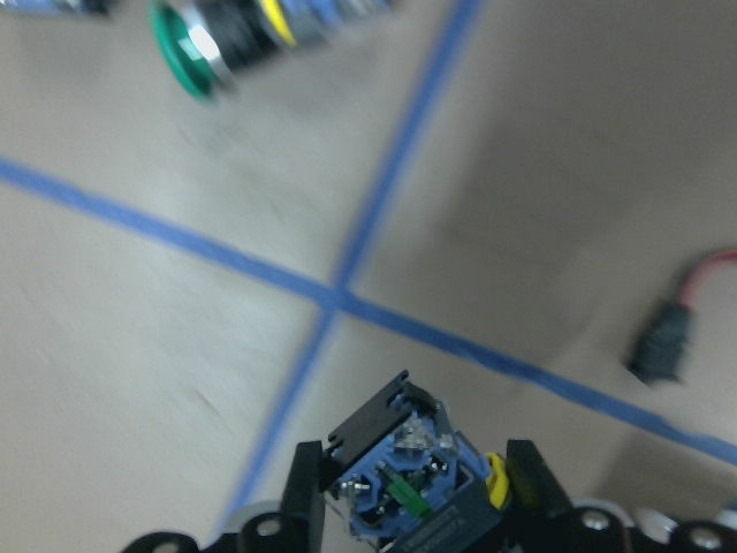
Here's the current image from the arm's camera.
Query: Estimate the extra distance from the camera to pixel 240,322 compared with pixel 299,455.
Result: 12.7cm
Query: From this vantage point, how far off is pixel 75,80?
Result: 24.2cm
Query: Which one's nearer, pixel 719,99 or pixel 232,512?
Result: Pixel 719,99
Query: Let me know the depth of pixel 161,240.
Result: 26.3cm
Query: Determine the distance from pixel 719,99 to pixel 299,455.
Result: 22.3cm
